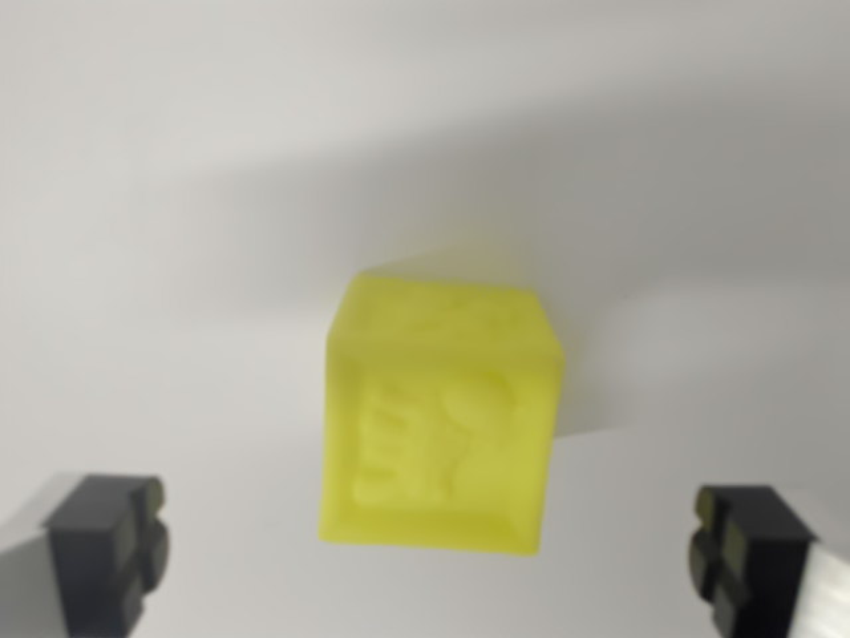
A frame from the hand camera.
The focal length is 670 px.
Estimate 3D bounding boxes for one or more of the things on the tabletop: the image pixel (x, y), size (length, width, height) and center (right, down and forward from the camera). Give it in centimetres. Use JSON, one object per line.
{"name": "yellow cube", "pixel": [442, 396], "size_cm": [5.1, 5.1, 6.1], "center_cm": [0.4, 2.0, 17.9]}

